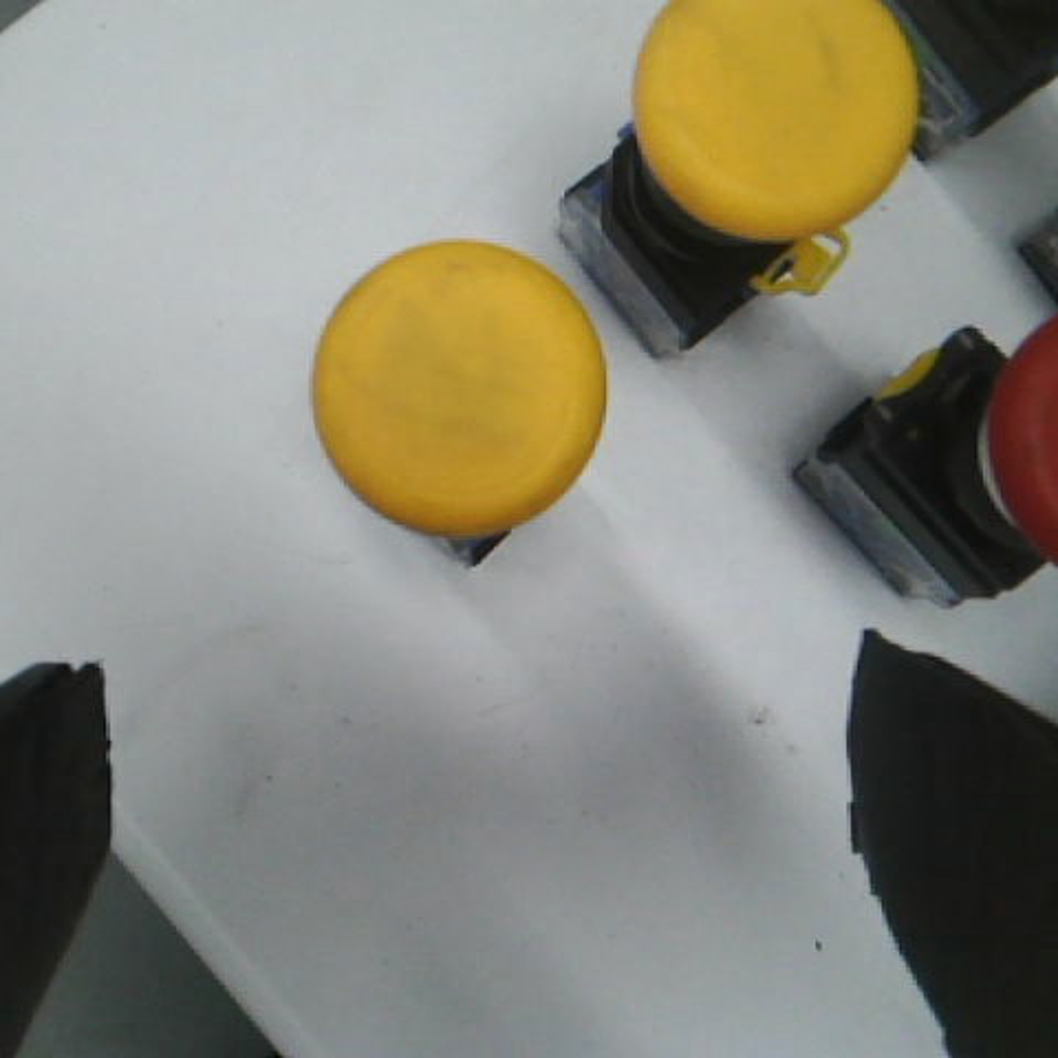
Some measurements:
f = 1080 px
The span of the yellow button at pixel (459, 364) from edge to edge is 3.7 cm.
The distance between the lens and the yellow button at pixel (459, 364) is 13.6 cm.
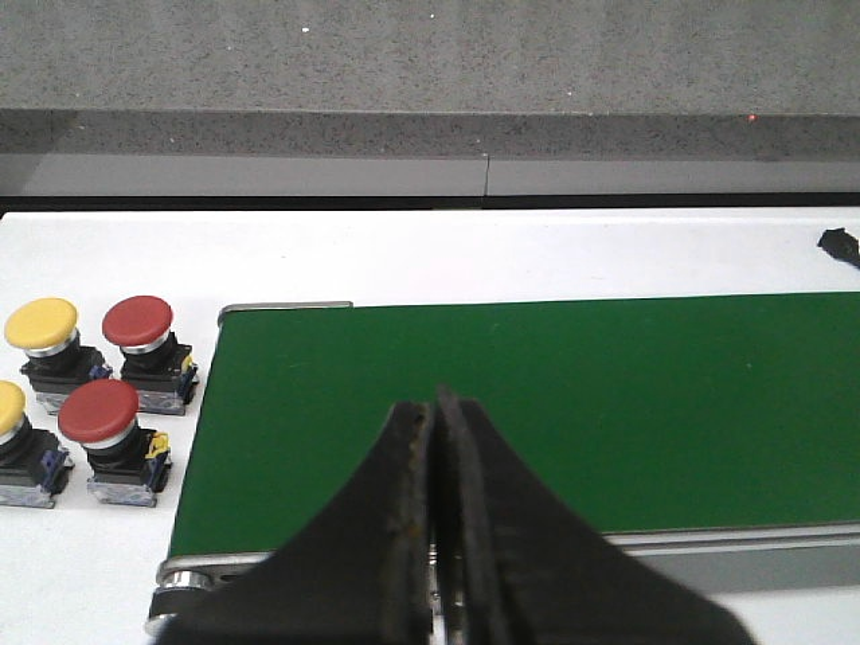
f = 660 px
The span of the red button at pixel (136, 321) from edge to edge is 3.7 cm.
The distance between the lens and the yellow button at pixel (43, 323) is 37.5 cm.
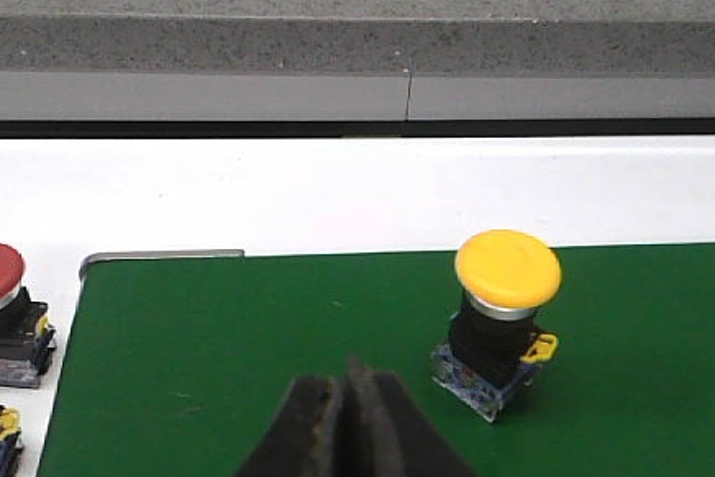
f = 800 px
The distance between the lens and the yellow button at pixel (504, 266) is 29.5 cm.
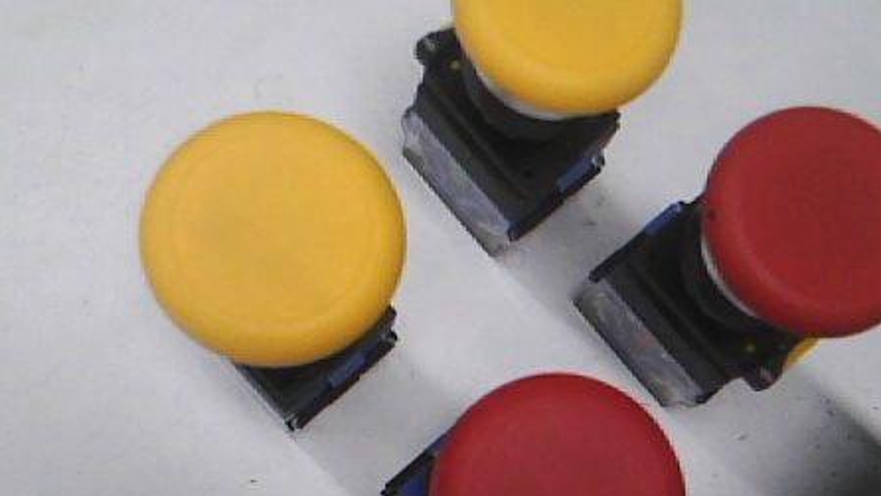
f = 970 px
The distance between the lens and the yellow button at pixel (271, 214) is 14.1 cm.
